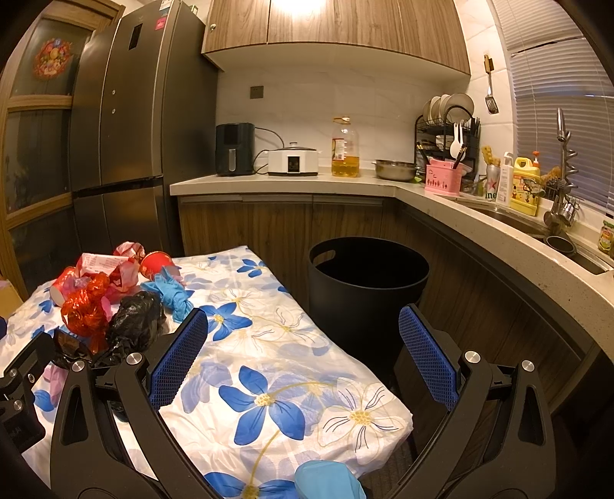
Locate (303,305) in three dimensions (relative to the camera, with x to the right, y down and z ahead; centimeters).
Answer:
(-0.2, 29.9, 111.8)

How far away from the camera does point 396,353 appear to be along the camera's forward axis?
1.276 ft

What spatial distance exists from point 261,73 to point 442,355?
64.87 inches

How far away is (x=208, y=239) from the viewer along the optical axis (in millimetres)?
1010

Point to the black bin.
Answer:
[367,284]

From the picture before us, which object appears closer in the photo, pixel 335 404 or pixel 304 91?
pixel 335 404

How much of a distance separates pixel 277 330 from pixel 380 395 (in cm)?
17.9

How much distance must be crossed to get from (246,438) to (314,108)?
153.8 cm

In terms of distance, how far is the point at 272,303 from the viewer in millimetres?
406

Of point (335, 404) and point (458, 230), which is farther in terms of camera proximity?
point (458, 230)

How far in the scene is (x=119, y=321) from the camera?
21.0cm

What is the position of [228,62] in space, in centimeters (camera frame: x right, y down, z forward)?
(-46.1, -110.9, 105.2)

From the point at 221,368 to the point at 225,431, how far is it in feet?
0.293

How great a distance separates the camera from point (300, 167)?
1.115 meters

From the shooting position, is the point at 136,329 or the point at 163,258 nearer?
the point at 136,329

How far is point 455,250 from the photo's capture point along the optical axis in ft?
1.639

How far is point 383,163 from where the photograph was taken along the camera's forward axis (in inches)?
47.08

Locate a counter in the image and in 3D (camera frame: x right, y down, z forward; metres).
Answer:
(288, 180), at (-0.061, -0.252, 0.901)

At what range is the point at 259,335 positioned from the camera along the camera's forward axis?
1.028ft
